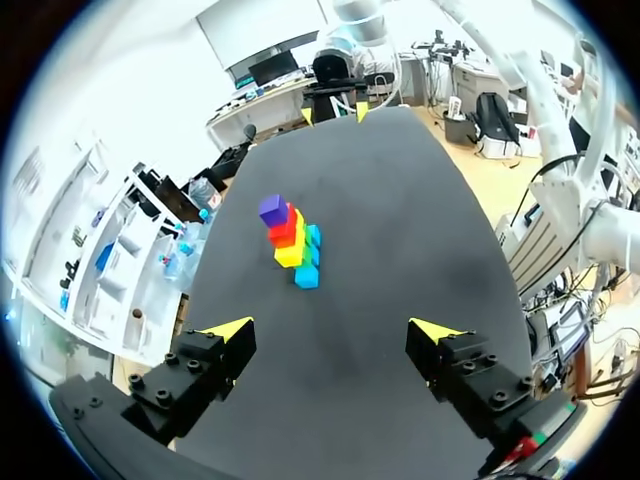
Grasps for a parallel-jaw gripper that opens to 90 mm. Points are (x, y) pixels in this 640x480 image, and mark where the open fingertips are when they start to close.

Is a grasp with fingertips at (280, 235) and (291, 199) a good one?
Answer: Yes

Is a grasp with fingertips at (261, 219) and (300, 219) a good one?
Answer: Yes

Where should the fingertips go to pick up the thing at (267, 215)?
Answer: [[263, 242], [301, 198]]

